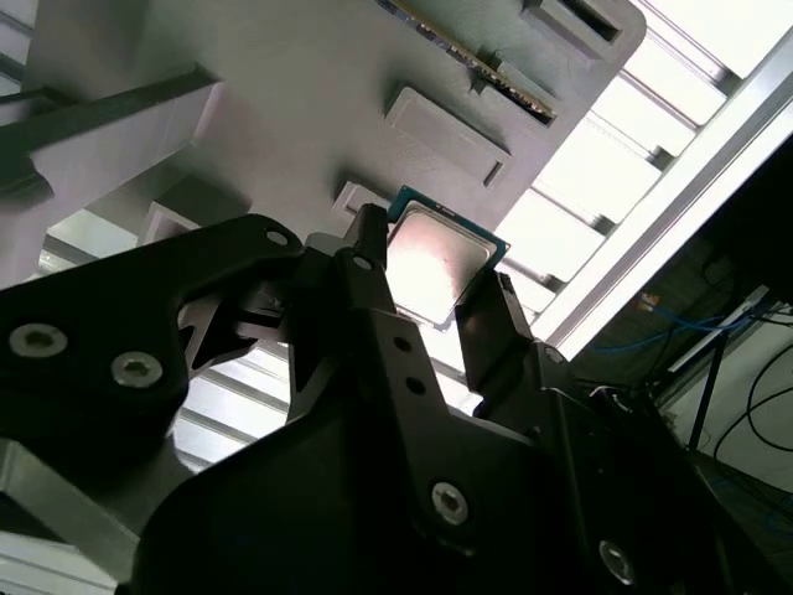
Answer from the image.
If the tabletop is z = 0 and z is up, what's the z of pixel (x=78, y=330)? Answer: 17.4 cm
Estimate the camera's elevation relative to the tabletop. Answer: 22.9 cm
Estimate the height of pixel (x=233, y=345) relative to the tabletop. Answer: 14.6 cm
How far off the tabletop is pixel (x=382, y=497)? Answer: 18.7 cm
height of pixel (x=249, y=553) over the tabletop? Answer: 19.8 cm
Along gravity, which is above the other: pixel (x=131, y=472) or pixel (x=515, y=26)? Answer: Pixel (x=131, y=472)
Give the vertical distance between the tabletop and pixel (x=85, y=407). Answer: 18.5 cm
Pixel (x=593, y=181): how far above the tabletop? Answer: 0.0 cm
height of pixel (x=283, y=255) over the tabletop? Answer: 13.6 cm
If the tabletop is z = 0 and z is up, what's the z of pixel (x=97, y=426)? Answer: 18.6 cm
